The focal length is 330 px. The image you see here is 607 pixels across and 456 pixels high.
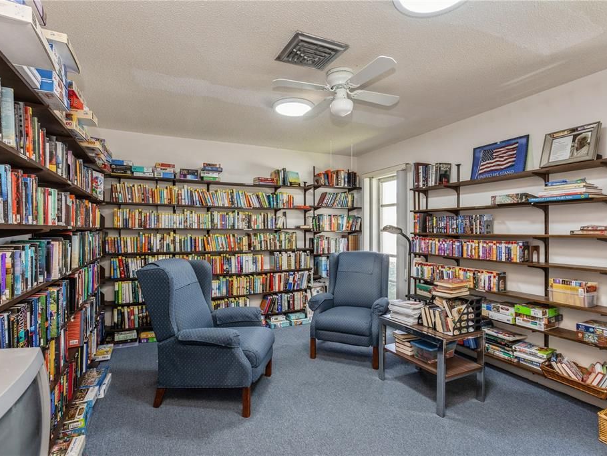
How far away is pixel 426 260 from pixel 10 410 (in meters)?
4.03

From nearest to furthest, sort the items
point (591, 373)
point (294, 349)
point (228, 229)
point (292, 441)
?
point (292, 441) < point (591, 373) < point (294, 349) < point (228, 229)

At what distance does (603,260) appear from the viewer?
2564 millimetres

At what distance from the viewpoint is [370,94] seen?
2462mm

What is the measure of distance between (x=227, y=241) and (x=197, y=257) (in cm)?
43

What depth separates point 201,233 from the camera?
178 inches

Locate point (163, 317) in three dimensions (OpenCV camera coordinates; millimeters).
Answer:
(-1022, 654, 2411)

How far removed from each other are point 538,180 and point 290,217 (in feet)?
10.3

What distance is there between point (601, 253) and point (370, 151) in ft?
10.8

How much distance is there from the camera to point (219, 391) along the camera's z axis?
2.71 meters

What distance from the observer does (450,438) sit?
2124mm

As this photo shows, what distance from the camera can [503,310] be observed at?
121 inches

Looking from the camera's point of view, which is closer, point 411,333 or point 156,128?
point 411,333

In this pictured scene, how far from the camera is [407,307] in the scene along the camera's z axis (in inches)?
109

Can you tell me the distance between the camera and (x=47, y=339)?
69.9 inches

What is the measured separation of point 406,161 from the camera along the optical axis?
4.58 m

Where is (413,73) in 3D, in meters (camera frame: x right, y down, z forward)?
(0.86, -1.21, 2.62)

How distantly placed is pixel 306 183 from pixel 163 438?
380 cm

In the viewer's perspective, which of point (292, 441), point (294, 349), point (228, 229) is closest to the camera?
point (292, 441)

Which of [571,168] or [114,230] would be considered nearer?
[571,168]

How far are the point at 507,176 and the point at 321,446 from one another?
2782 millimetres

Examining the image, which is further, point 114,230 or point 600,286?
point 114,230

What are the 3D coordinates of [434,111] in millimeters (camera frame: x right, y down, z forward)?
(1361, -1213, 3451)
